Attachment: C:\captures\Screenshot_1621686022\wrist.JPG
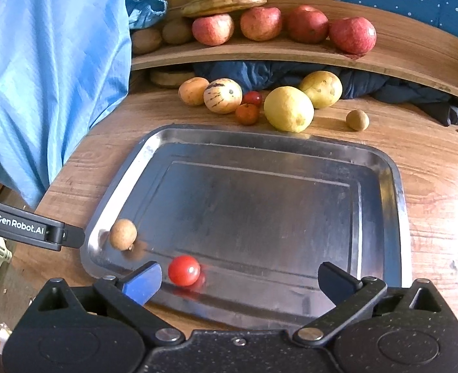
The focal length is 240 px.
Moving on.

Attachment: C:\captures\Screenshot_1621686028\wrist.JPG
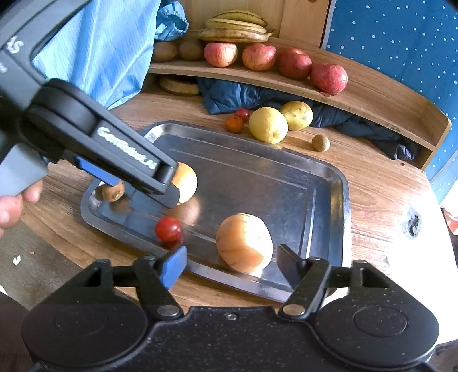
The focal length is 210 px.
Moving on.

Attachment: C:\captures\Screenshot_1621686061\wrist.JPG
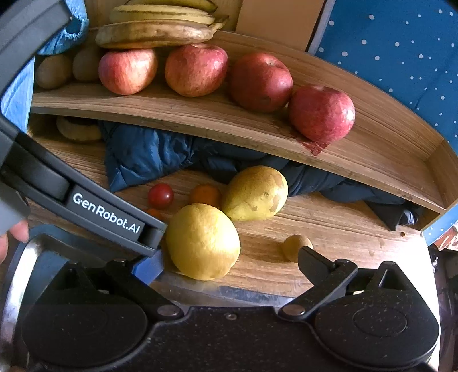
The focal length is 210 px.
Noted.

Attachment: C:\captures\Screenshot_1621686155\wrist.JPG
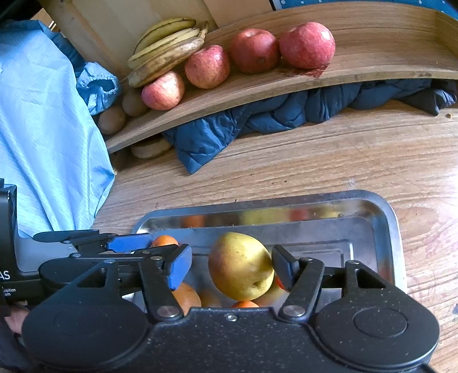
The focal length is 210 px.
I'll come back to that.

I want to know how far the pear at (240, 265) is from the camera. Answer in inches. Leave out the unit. 5.0
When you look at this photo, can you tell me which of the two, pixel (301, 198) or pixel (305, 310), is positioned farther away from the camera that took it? pixel (301, 198)
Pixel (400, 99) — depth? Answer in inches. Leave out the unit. 8.1
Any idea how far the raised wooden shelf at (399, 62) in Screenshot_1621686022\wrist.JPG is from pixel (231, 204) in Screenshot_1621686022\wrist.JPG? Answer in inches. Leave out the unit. 12.8
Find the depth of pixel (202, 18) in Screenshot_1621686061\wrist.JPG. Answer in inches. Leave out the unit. 6.6
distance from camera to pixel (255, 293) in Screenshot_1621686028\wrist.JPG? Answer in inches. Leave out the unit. 6.5
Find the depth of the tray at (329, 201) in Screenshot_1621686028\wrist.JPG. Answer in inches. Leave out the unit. 10.0
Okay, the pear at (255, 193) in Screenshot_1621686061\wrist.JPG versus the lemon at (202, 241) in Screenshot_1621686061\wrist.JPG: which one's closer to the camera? lemon
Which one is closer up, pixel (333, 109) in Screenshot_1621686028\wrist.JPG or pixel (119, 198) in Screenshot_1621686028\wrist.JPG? pixel (119, 198) in Screenshot_1621686028\wrist.JPG
